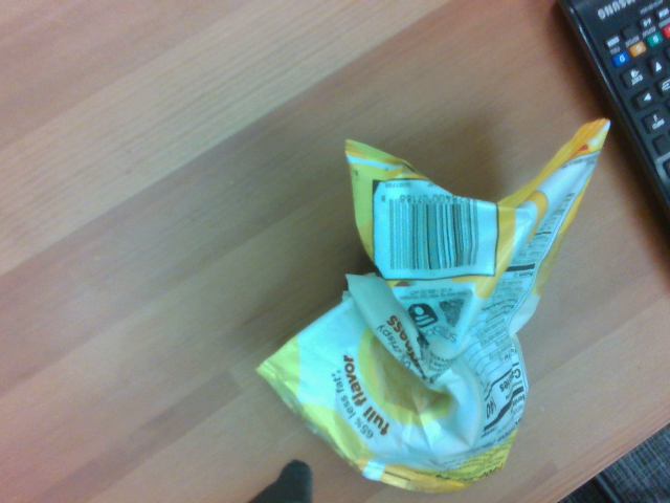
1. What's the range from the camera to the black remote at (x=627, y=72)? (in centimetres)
28.6
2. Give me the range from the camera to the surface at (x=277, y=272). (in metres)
0.294
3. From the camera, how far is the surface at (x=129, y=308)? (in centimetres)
28.5
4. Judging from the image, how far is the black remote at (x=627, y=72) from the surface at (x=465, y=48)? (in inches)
2.8
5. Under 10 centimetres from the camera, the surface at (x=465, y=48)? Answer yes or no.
No.
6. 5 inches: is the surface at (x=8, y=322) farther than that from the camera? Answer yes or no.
Yes.
